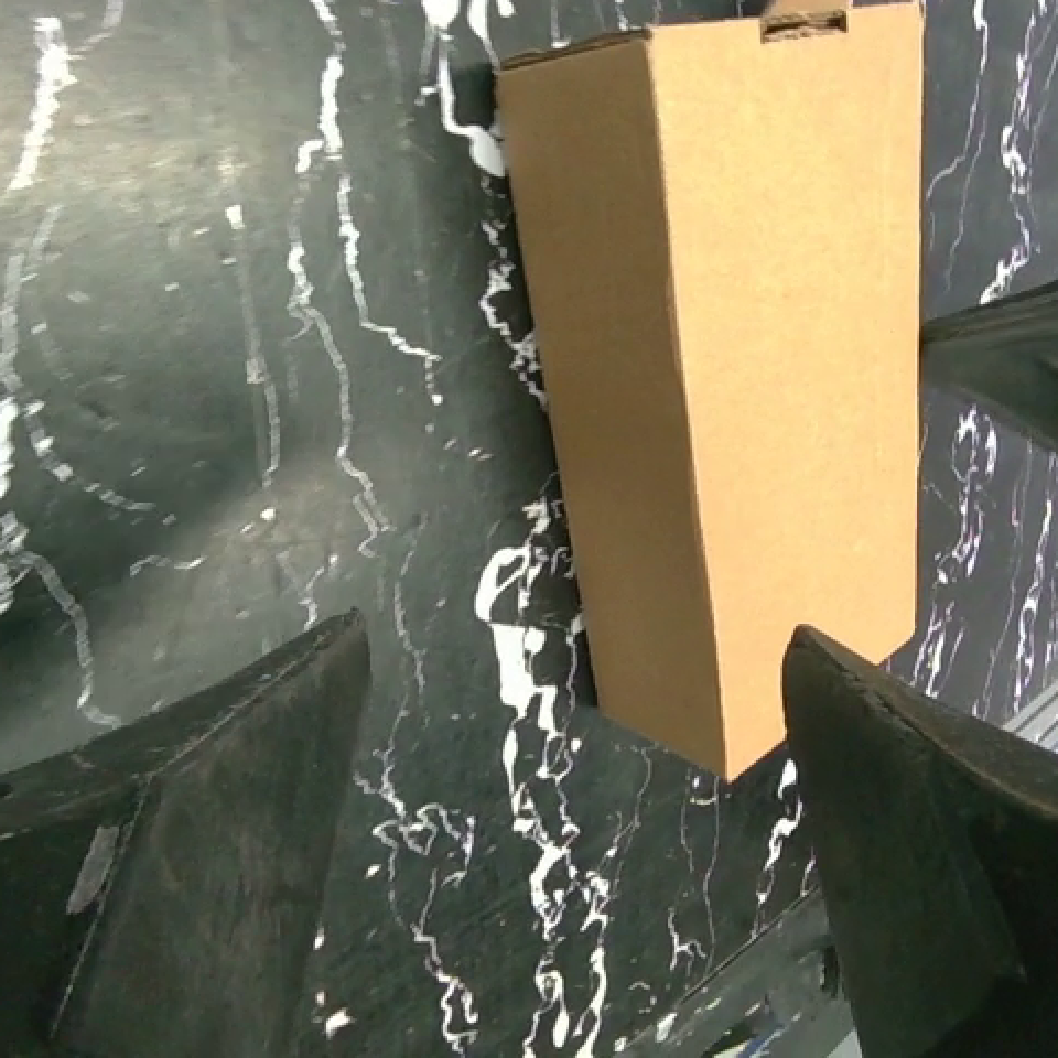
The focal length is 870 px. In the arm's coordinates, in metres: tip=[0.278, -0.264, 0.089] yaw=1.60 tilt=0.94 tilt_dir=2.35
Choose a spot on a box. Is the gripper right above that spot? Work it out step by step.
Box: at (717, 175)
Going straight down, the gripper lands at: (355, 554)
Error right in the picture ≈ 0.056 m
Error up in the picture ≈ 0.080 m
Picture right, in the arm's axes = (cos(yaw), sin(yaw)) = (cos(1.60), sin(1.60)) = (-0.029, 1.000)
Picture up, in the arm's axes = (-sin(yaw), cos(yaw)) = (-1.000, -0.029)
Move = error right × picture right + error up × picture up = 0.056 × (-0.029, 1.000) + 0.080 × (-1.000, -0.029) = (-0.082, 0.054) m
Target = tip + move = (0.278, -0.264) + (-0.082, 0.054) = (0.196, -0.210) m
Length of the move = √((-0.082)² + 0.054²) = 0.098 m
Lined up (within 0.02 m)? 0.098 ≥ 0.02, so no
